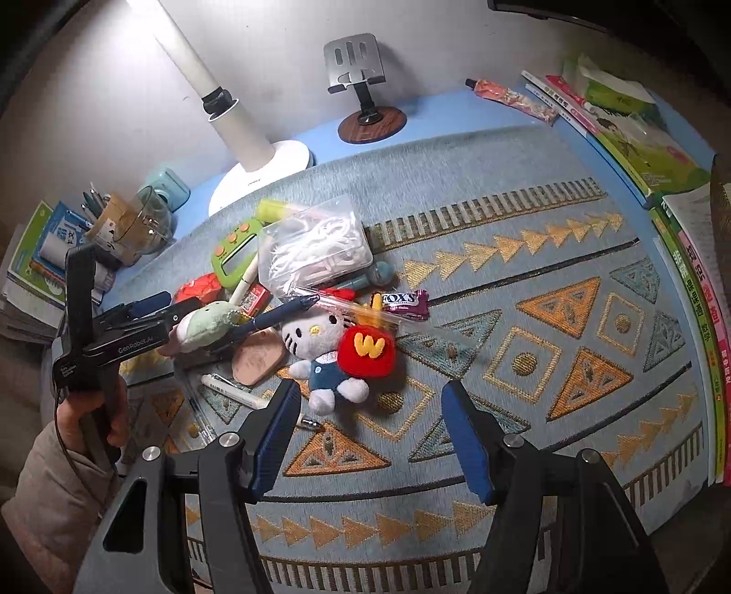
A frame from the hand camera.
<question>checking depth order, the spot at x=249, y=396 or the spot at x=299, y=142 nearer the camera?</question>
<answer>the spot at x=249, y=396</answer>
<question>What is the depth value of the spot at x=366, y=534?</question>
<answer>16 cm</answer>
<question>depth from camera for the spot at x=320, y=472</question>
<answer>18 cm</answer>
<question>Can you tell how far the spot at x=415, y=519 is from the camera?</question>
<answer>15 cm</answer>
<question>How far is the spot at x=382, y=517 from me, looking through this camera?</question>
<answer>16 cm</answer>
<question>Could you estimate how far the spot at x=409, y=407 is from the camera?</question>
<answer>19 cm</answer>
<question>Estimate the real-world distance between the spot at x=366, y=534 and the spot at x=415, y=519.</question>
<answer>4 cm</answer>
